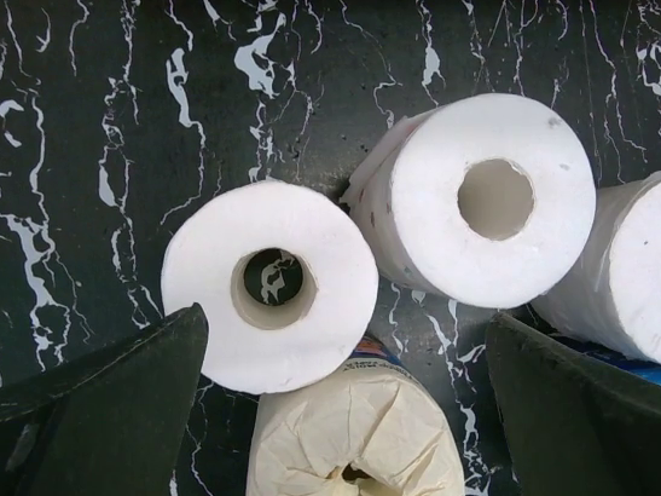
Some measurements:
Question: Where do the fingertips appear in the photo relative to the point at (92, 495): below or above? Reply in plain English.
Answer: In the photo, the fingertips are above the point at (92, 495).

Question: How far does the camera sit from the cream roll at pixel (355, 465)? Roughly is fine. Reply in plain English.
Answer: Measured from the camera, the cream roll at pixel (355, 465) is 23 cm away.

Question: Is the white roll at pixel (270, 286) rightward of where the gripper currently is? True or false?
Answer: false

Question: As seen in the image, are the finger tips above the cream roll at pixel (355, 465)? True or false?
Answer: True.

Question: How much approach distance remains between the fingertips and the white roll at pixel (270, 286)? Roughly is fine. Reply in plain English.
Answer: For the fingertips to be even with the white roll at pixel (270, 286), the arm must advance 12 cm.

